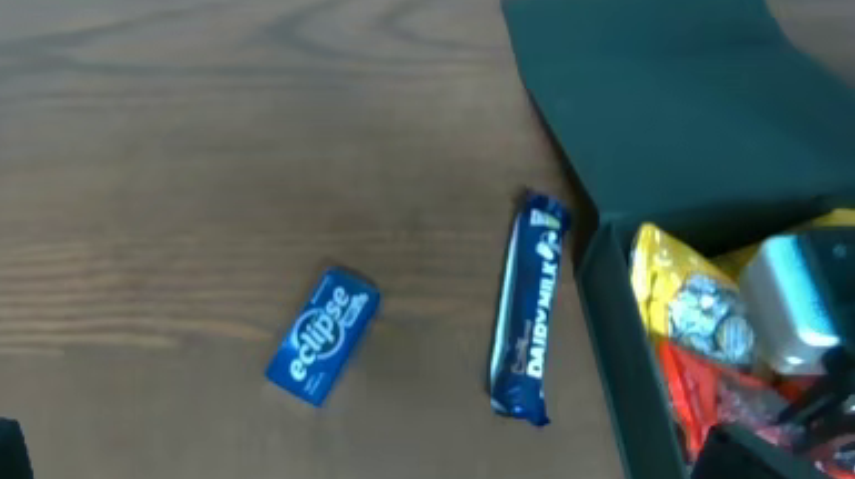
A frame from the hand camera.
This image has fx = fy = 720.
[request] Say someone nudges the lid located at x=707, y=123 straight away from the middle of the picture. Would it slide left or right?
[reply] Right
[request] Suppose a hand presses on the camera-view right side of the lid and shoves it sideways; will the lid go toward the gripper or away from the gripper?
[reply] Toward the gripper
